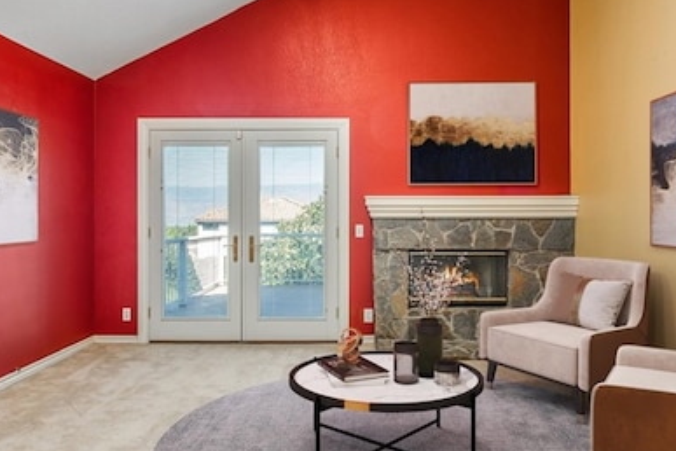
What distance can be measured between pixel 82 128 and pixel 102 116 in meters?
0.26

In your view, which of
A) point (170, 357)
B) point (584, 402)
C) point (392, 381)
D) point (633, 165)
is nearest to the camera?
point (392, 381)

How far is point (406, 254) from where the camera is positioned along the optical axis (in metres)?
4.98

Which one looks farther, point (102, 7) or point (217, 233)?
point (217, 233)

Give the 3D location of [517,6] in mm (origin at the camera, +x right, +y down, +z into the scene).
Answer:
(1704, -2068, 5074)

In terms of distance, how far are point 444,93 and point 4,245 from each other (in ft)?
12.6

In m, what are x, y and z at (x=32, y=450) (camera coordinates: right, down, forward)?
(-1.62, 1.20, 3.03)

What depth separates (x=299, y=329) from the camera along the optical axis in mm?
5326

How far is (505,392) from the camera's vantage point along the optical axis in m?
3.82

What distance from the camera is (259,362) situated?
4.73 meters

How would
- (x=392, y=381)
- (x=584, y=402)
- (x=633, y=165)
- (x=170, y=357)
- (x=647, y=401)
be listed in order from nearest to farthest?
(x=647, y=401), (x=392, y=381), (x=584, y=402), (x=633, y=165), (x=170, y=357)

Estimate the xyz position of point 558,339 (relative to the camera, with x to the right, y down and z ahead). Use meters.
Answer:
(1.43, 0.74, 3.46)

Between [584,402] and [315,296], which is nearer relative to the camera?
[584,402]

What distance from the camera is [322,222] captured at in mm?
5284

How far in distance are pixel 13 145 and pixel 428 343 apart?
343cm

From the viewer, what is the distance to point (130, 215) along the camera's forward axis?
213 inches

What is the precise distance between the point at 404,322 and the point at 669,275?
2.22m

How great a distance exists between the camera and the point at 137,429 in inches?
130

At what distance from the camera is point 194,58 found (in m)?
5.32

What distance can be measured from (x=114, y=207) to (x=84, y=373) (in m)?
1.65

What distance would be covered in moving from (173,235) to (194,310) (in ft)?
2.47

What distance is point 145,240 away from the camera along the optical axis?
538 cm

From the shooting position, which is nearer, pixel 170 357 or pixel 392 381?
pixel 392 381
